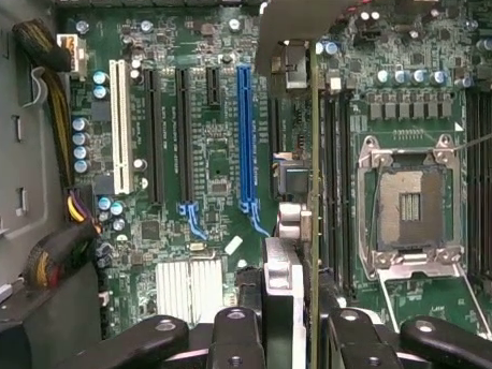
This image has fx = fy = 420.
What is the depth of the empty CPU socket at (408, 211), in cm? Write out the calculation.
Actual size ≈ 8.7 cm
Edges: (408, 150), (410, 274)
Apparent size = √((410 - 408)² + (274 - 150)²) = 124 px
Depth = focal length × actual size / apparent size = 420 × 8.7 / 124 = 29.5 cm
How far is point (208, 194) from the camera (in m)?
0.29
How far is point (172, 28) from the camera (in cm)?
28.4
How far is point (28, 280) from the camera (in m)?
0.21
